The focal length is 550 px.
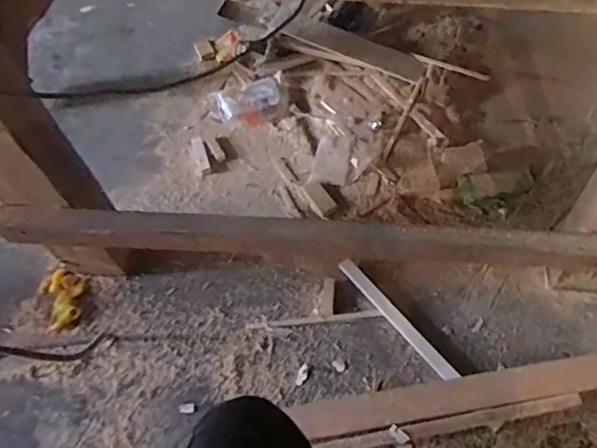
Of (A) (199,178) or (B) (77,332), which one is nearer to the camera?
(B) (77,332)

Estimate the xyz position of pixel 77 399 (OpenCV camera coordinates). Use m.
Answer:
(-0.350, 0.279, 0.957)

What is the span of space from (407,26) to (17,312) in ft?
3.29

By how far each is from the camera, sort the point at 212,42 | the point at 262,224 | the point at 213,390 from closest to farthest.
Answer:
the point at 262,224, the point at 213,390, the point at 212,42

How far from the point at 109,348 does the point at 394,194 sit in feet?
1.91

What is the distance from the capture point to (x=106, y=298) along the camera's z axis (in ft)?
3.43

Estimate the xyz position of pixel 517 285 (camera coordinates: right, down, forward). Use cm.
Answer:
(40.0, 11.2, 96.3)

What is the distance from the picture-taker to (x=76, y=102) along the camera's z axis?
4.324 feet

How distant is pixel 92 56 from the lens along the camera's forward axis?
143.3cm

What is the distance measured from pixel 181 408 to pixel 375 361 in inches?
12.57

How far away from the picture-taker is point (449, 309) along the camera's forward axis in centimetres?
96.0

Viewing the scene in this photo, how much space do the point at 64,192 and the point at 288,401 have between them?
0.47 meters

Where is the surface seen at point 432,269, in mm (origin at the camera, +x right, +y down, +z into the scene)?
(252, 85, 1002)

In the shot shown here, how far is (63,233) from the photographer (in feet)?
2.92

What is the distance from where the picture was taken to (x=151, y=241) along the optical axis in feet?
2.80

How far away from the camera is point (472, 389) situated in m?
0.85

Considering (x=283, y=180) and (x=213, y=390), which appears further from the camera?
(x=283, y=180)

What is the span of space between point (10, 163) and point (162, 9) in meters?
0.79

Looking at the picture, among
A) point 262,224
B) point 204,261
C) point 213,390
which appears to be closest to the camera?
point 262,224

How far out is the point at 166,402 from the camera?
93.3cm

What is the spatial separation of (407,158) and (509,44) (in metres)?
0.45

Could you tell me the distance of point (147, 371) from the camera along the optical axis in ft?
3.15

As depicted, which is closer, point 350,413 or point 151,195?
point 350,413
